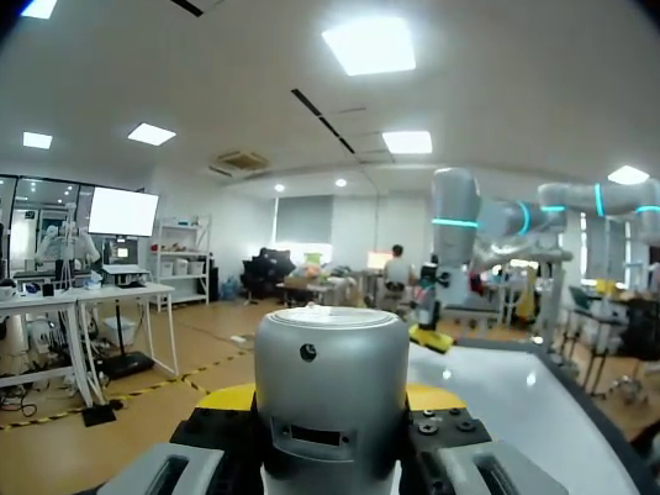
Between the point at (x=265, y=178) and the probe at pixel (x=332, y=388), the one lying at greater depth is the point at (x=265, y=178).
Relative to the camera, the point at (x=198, y=133) sits at a depth of 9.9ft.
Of the point at (x=285, y=485) and the point at (x=505, y=317), the more remote from the camera is the point at (x=505, y=317).
Between the probe at pixel (x=332, y=388) and the point at (x=505, y=317), the distance is 16.9ft.
The camera depth at the point at (x=173, y=121) is 8.5ft.
The estimated depth of the point at (x=230, y=288) from the camera is 17.3ft.
The camera depth at the point at (x=178, y=95) is 6.8ft.
